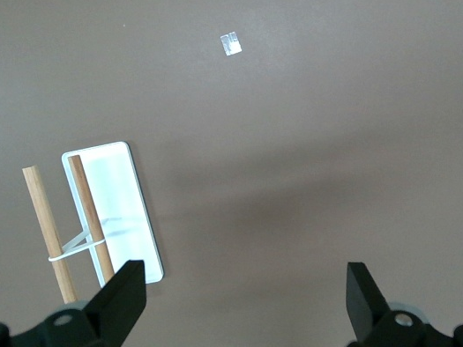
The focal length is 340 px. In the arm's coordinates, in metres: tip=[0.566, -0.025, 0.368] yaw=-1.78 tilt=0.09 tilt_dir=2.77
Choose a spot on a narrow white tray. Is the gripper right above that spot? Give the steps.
Narrow white tray: at (108, 162)
Spot straight below the gripper: (266, 137)
Error right in the picture ~ -0.247 m
Error up in the picture ~ -0.036 m
Picture right, in the arm's axes = (cos(yaw), sin(yaw)) = (cos(-1.78), sin(-1.78)) = (-0.208, -0.978)
Picture up, in the arm's axes = (-sin(yaw), cos(yaw)) = (0.978, -0.208)
Move = error right * picture right + error up * picture up = -0.247 * (-0.208, -0.978) + (-0.036) * (0.978, -0.208) = (0.016, 0.249) m
Goal = tip + move = (0.566, -0.025) + (0.016, 0.249) = (0.582, 0.224) m
Length of the move = sqrt(0.016**2 + 0.249**2) = 0.250 m
Lined up (within 0.02 m)? 0.250 >= 0.02, so no
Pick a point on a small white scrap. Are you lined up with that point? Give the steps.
Small white scrap: at (229, 40)
Spot straight below the gripper: (266, 137)
Error right in the picture ~ -0.051 m
Error up in the picture ~ 0.145 m
Picture right, in the arm's axes = (cos(yaw), sin(yaw)) = (cos(-1.78), sin(-1.78)) = (-0.208, -0.978)
Picture up, in the arm's axes = (-sin(yaw), cos(yaw)) = (0.978, -0.208)
Move = error right * picture right + error up * picture up = -0.051 * (-0.208, -0.978) + 0.145 * (0.978, -0.208) = (0.152, 0.020) m
Goal = tip + move = (0.566, -0.025) + (0.152, 0.020) = (0.718, -0.005) m
Length of the move = sqrt(0.152**2 + 0.020**2) = 0.153 m
Lined up (within 0.02 m)? 0.153 >= 0.02, so no
